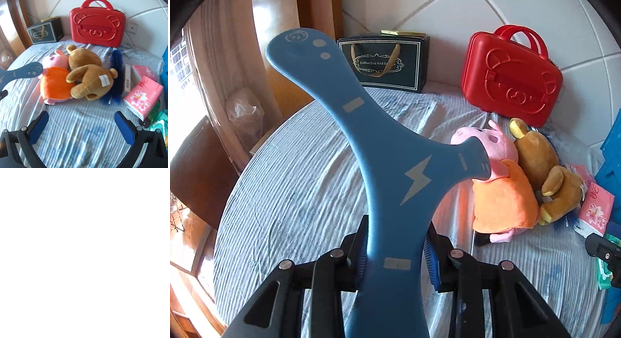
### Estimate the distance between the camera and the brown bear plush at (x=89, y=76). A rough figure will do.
17cm

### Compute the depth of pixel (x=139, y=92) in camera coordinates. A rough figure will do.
18cm

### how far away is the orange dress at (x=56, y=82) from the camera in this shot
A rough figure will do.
20cm

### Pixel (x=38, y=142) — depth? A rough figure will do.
17cm

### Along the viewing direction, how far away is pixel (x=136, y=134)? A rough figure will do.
5cm

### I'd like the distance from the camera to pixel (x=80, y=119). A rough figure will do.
22cm

